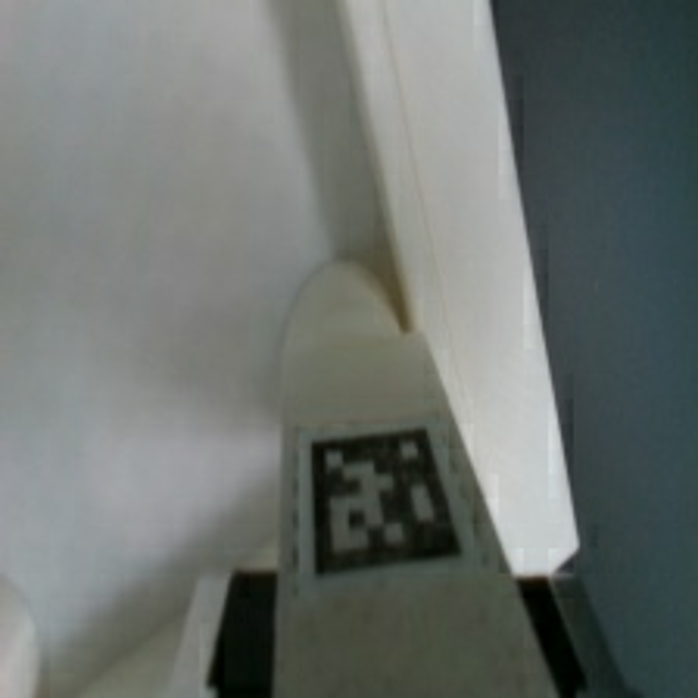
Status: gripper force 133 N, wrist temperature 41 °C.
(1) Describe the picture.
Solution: A pale, round-tipped piece with a black-and-white square marker reaches over a white surface next to a long white raised edge, with a dark blue-grey area on the right.
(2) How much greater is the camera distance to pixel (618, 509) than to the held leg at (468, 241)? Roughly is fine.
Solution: 0.05 m behind.
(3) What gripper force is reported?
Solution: The reported gripper force is 133 N.
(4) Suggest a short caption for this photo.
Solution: Tagged pale part beside a white edge
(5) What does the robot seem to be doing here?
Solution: It seems to be positioning a pale part against a white edge, perhaps to assemble something.
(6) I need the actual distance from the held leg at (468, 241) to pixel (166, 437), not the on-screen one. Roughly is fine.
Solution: approx 0.08 m
